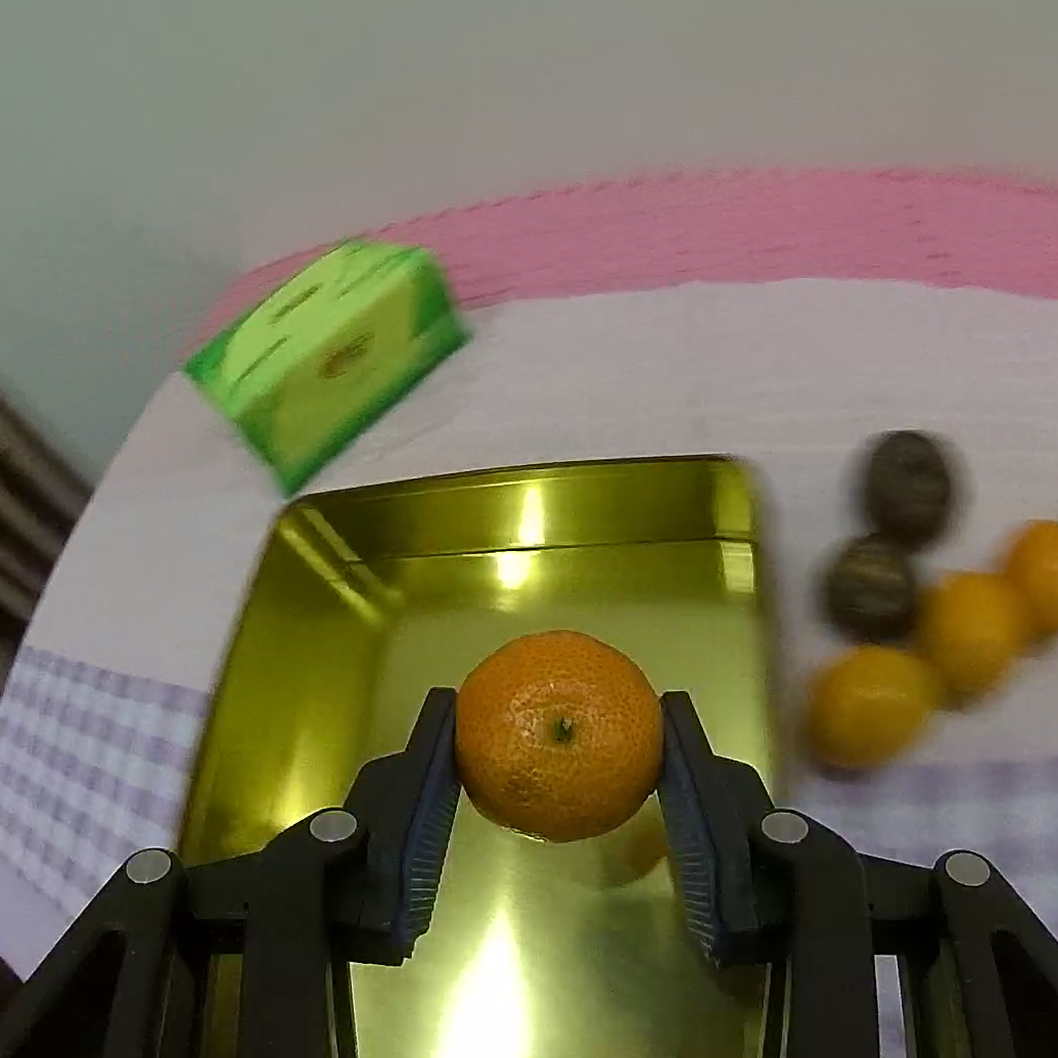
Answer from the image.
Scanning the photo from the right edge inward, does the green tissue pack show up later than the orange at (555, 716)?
yes

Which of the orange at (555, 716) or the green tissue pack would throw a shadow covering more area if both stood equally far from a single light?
the green tissue pack

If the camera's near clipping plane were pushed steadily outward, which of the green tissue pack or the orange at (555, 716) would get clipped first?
the orange

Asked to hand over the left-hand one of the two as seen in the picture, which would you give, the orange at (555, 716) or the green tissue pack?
the green tissue pack

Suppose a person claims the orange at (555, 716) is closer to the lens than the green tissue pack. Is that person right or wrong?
right

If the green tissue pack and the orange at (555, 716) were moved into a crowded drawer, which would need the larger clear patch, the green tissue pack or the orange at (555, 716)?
the green tissue pack

